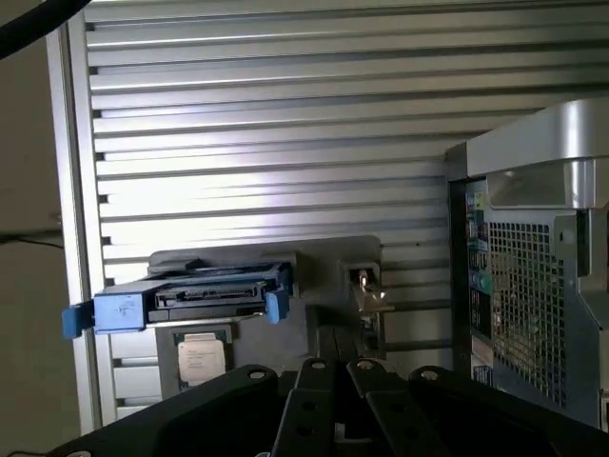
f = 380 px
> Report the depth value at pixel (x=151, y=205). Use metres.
0.356 m.
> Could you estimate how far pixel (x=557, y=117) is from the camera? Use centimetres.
19.5 cm.
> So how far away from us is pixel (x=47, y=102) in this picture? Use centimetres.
121.1 cm.
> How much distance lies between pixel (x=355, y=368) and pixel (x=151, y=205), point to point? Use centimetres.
30.2 cm.
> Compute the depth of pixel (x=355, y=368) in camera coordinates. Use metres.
0.108 m.
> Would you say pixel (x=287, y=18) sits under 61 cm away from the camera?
Yes.
